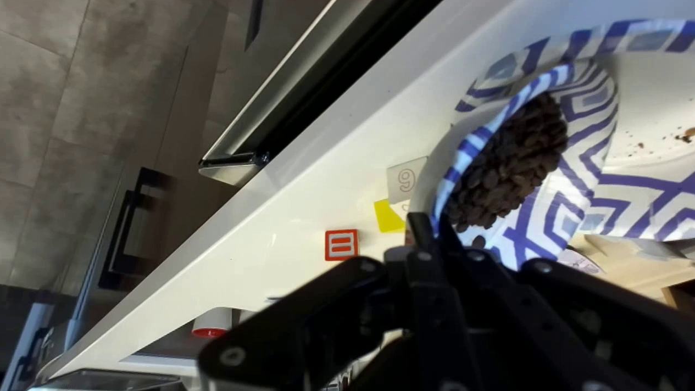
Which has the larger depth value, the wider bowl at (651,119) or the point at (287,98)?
The point at (287,98).
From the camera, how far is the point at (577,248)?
0.385 meters.
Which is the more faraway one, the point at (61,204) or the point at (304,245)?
The point at (61,204).
